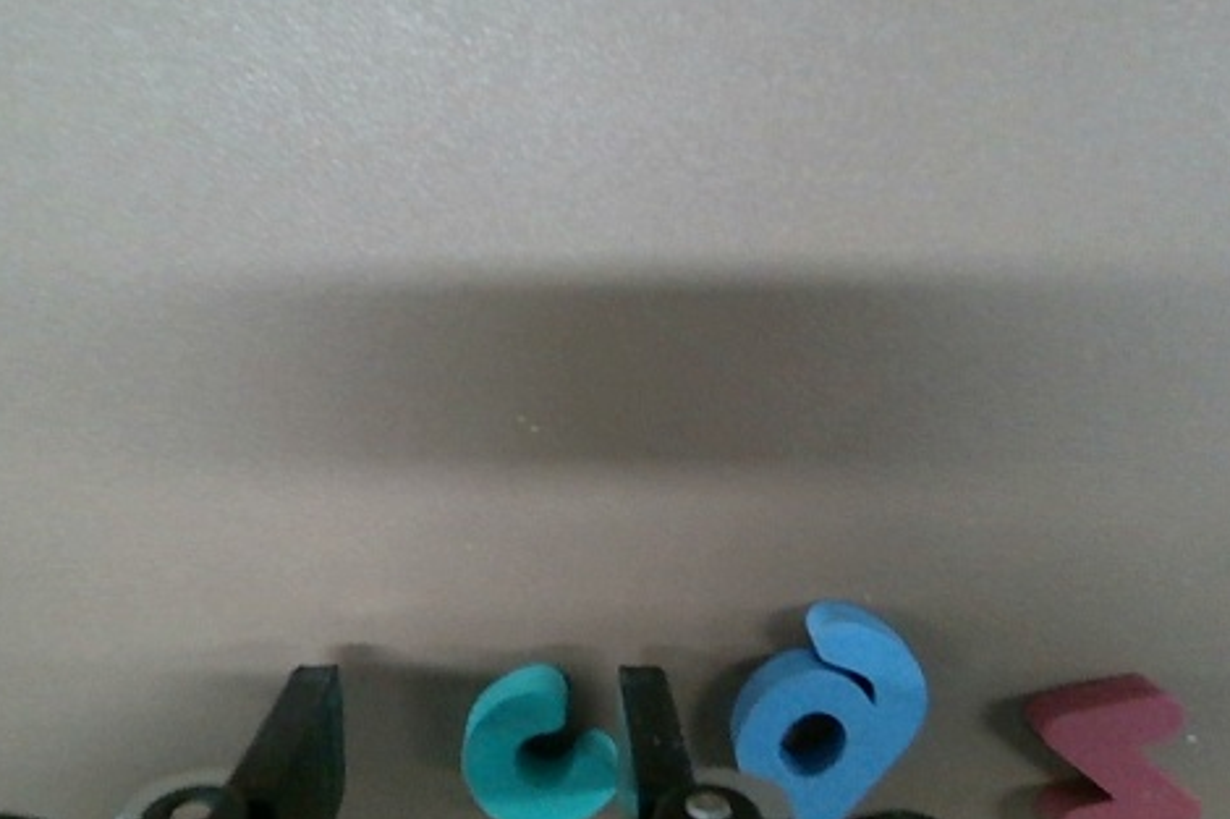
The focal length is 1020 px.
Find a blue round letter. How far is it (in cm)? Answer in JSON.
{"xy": [833, 710], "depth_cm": 15.8}
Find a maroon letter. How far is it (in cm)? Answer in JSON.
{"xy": [1110, 765], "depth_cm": 15.9}
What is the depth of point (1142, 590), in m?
0.16
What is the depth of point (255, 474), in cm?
16.3
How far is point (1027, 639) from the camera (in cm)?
16.4
